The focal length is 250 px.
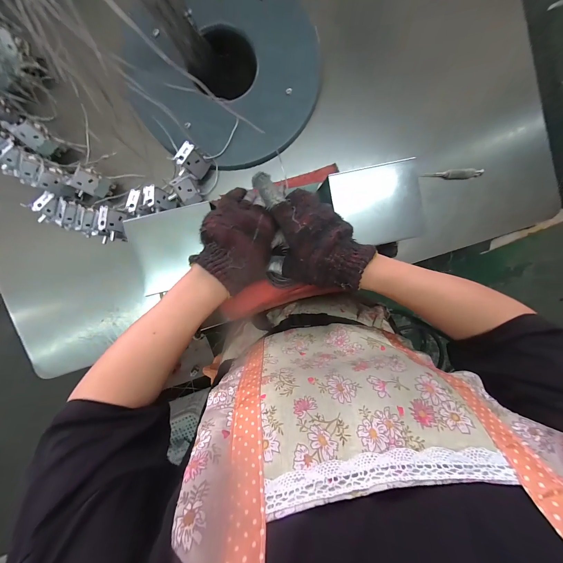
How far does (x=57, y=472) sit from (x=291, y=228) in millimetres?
317

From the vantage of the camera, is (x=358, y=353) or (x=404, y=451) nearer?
(x=404, y=451)

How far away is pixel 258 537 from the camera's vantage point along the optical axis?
5.62 inches

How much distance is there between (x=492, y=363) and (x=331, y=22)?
0.643 metres

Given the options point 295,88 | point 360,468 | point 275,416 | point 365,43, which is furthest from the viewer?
point 365,43

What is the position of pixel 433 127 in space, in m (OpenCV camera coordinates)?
(0.312, -0.315, 0.510)

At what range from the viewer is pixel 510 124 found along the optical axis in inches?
17.16

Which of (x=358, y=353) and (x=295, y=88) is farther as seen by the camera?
(x=295, y=88)

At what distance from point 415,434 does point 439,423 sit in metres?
0.022

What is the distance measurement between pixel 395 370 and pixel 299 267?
6.00 inches

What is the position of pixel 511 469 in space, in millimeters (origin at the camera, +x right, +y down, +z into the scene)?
(149, 122, 162)

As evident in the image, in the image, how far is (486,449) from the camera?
16.9 cm

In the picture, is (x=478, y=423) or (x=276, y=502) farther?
(x=478, y=423)

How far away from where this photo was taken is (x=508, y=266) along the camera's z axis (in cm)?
129.8

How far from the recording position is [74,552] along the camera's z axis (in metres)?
0.163

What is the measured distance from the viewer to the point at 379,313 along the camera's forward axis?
42.1 centimetres

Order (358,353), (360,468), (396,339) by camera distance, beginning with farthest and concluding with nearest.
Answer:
(396,339), (358,353), (360,468)

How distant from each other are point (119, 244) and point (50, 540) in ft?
2.052

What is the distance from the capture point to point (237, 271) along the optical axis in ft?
0.977

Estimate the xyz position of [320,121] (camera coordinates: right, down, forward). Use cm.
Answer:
(9.5, -38.9, 60.7)

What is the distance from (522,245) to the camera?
1266 mm

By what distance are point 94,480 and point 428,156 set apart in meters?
0.711

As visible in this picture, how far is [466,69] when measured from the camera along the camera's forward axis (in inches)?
17.71
